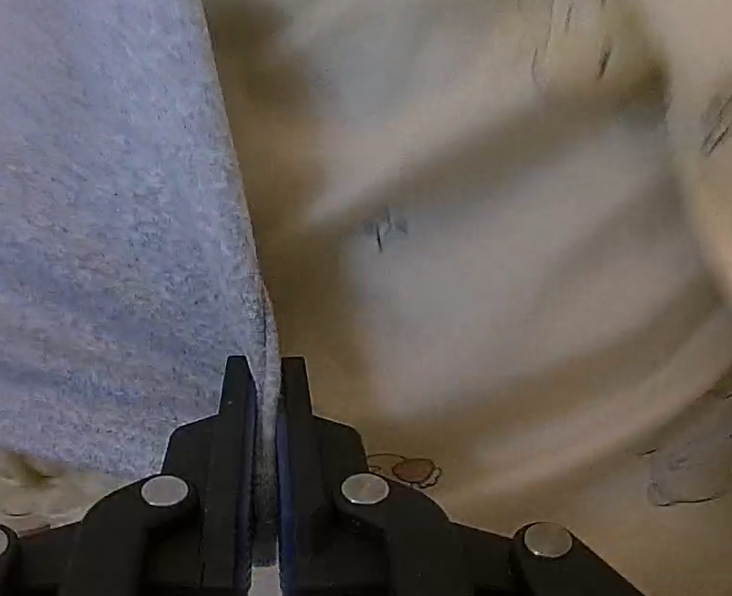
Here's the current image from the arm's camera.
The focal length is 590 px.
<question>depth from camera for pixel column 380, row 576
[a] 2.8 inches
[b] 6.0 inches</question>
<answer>a</answer>
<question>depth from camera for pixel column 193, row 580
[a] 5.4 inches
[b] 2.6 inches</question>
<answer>b</answer>
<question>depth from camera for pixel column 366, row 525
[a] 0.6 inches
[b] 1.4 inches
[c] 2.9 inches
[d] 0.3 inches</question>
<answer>c</answer>
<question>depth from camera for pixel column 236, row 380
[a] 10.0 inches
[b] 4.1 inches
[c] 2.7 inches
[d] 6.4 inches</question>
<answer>b</answer>
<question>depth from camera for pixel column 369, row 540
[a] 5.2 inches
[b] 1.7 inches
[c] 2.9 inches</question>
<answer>c</answer>
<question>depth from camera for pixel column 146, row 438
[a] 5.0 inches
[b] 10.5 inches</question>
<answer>a</answer>
